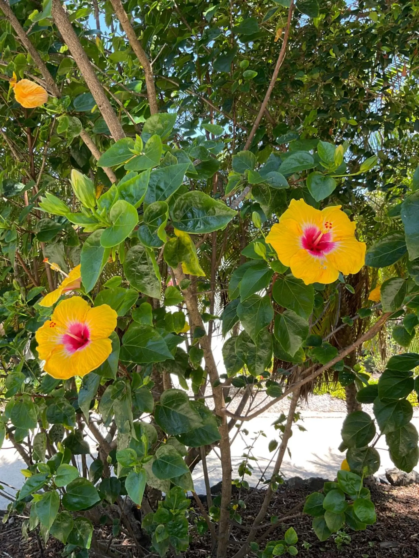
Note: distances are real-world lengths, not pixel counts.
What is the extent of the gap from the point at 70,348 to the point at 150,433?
0.25 metres

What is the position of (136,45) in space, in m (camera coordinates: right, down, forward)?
(-0.15, -0.49, 0.97)

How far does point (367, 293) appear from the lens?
1.96 m

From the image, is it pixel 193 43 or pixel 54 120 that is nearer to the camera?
pixel 54 120

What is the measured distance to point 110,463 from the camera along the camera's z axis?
114 cm

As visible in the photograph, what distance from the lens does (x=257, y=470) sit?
9.27ft

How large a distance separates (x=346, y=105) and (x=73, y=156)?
849 millimetres

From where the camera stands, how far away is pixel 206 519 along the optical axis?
1.30 meters

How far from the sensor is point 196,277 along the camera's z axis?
148 centimetres

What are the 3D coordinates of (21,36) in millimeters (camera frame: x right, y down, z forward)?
(-386, -498, 956)

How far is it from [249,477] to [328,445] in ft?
2.27

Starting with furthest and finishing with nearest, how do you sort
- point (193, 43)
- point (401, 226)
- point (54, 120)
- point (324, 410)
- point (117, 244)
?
point (324, 410)
point (401, 226)
point (193, 43)
point (54, 120)
point (117, 244)

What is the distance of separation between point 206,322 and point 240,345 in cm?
42

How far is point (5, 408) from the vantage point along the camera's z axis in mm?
922

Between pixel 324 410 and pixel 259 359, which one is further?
pixel 324 410

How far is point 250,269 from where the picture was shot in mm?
664

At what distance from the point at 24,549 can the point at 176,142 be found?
151 centimetres

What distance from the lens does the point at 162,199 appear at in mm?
593

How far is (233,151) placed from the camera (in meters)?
1.33

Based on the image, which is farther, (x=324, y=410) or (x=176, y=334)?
(x=324, y=410)

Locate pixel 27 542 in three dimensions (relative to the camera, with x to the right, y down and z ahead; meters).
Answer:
(-0.66, 0.95, 1.69)

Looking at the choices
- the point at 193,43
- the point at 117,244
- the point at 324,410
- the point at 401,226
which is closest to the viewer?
the point at 117,244

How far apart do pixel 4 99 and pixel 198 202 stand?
2.85 ft
